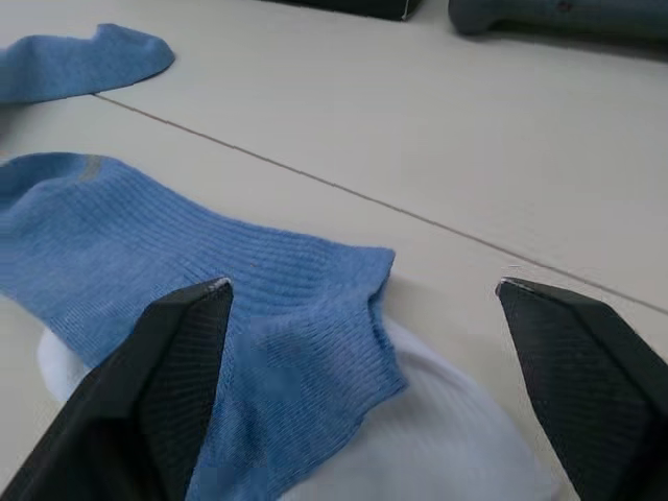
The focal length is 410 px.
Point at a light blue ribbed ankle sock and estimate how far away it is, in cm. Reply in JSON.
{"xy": [43, 68], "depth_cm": 26.3}
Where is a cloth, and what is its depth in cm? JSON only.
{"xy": [100, 240], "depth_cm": 16.6}
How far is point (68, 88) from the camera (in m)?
0.265
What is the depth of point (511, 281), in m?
0.100
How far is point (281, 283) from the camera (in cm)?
14.8
